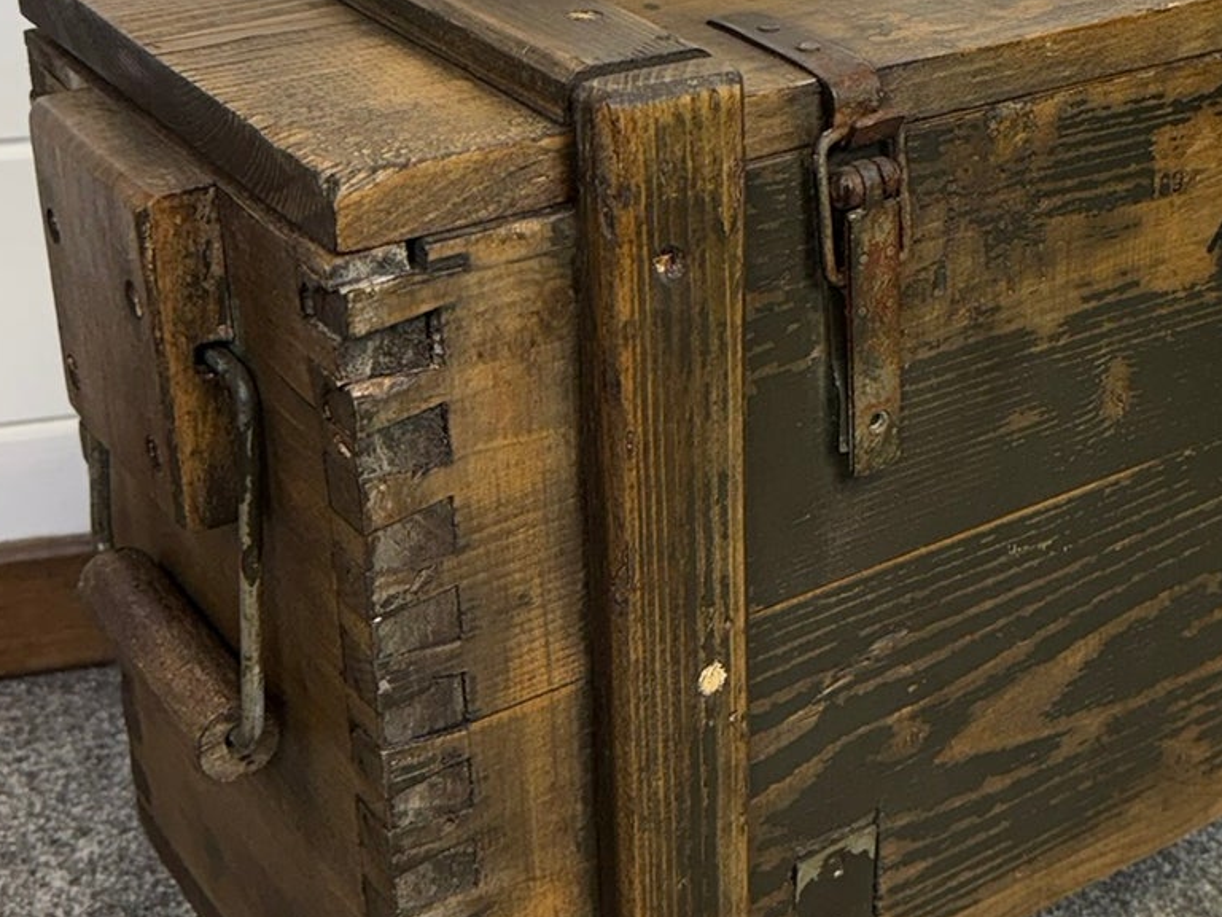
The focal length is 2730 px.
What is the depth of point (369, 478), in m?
0.921
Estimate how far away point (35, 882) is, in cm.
132.9
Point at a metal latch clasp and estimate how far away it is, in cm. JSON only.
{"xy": [853, 231], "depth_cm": 100.0}
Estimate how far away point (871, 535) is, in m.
1.067
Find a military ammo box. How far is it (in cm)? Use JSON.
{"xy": [856, 409], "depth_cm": 103.1}
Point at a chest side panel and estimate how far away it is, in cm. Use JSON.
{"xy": [403, 691], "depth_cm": 95.2}
